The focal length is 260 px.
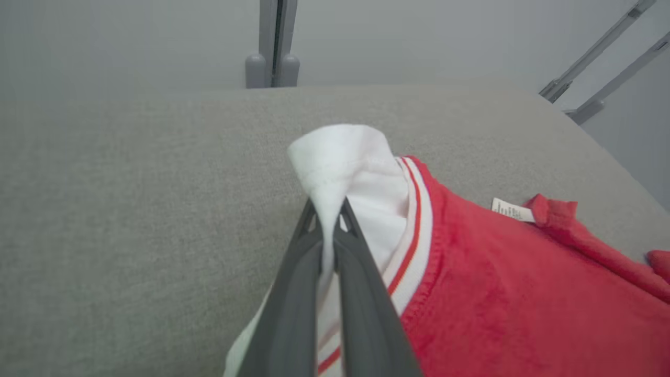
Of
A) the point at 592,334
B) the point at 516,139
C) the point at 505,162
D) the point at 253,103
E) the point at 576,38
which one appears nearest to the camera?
the point at 592,334

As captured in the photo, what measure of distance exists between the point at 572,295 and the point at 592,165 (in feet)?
0.871

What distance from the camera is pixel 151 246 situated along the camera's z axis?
5.59 inches

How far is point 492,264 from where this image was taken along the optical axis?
0.550ft

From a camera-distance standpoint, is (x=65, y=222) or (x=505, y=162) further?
(x=505, y=162)

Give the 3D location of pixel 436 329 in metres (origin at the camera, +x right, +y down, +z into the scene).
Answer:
(0.056, 0.080, 0.138)

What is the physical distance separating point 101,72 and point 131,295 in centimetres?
46.6

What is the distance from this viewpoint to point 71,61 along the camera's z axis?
14.89 inches

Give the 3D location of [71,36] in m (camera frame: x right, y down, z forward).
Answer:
(-0.388, -0.216, 0.354)

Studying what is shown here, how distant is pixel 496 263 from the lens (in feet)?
0.557

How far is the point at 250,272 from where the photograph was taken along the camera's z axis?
0.146 metres

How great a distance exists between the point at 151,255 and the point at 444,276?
168 mm

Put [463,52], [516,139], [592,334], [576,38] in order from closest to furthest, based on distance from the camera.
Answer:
[592,334], [516,139], [463,52], [576,38]

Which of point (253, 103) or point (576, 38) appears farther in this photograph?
point (576, 38)

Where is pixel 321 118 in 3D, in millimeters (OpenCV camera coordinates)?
(-12, -63, 252)

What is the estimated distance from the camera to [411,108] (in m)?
0.305

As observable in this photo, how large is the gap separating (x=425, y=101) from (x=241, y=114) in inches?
8.86

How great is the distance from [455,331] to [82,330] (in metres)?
0.188

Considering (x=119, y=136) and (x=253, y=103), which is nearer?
(x=119, y=136)

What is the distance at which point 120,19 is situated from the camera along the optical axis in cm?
36.1

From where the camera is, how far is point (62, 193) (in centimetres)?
14.9

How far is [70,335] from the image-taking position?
0.364 feet

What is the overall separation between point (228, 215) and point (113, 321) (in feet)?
0.246
